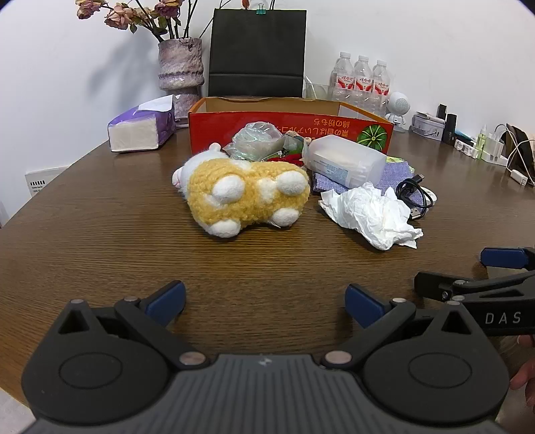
The estimated width of the plush toy at (229, 195) is 6.3 cm.
The camera sees the purple tissue pack at (136, 130) at a depth of 37.6 cm.
Looking at the cardboard box at (214, 119) and the plush toy at (229, 195), what sits nearer the lens is the plush toy.
